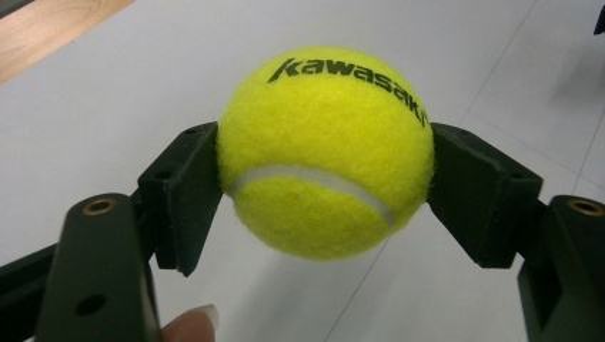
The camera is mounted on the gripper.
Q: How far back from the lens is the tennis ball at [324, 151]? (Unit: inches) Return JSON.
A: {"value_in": 3.2}
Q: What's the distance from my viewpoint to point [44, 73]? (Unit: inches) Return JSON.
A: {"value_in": 9.6}
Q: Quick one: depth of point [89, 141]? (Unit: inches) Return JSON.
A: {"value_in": 8.6}
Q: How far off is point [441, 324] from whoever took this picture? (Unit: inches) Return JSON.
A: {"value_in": 7.1}
